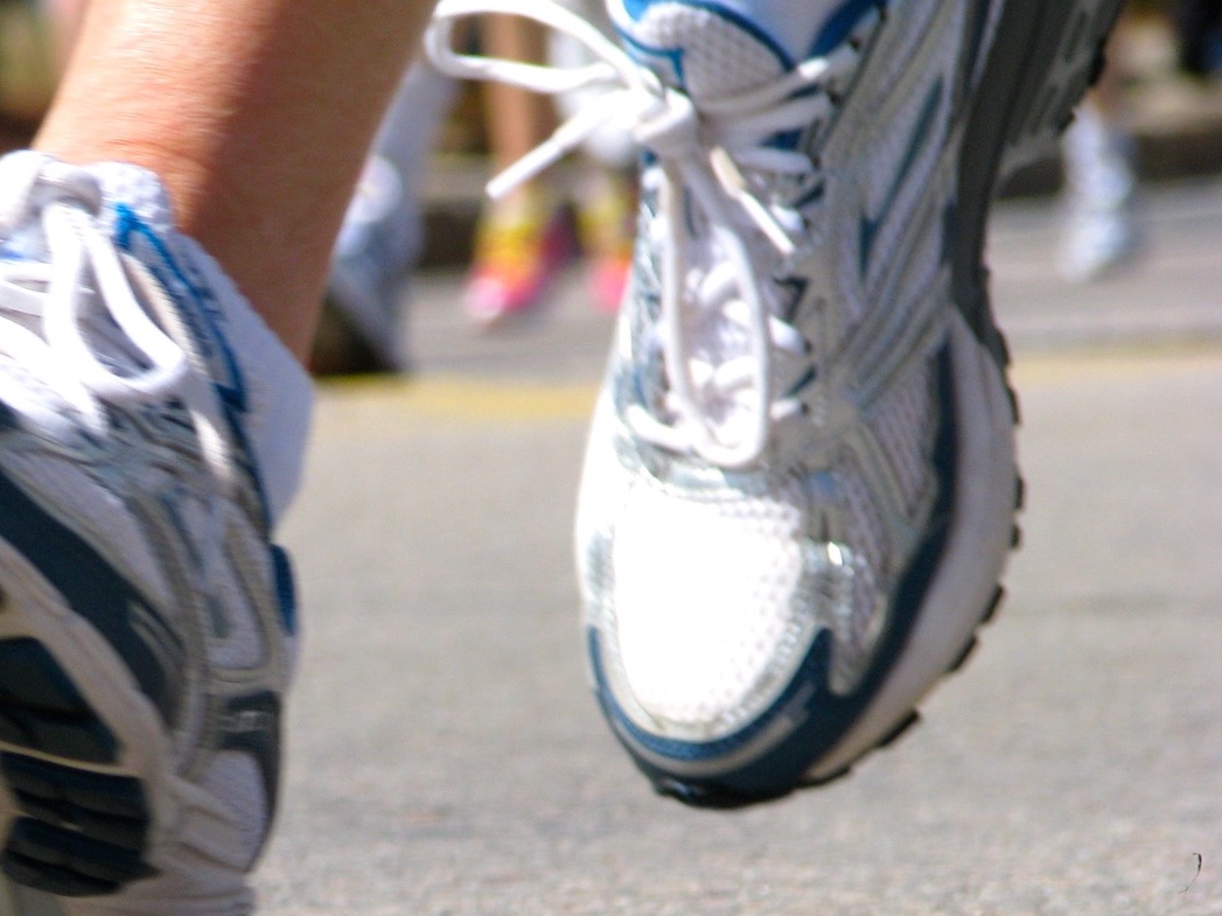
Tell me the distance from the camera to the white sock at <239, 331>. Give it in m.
The depth is 0.964 m.
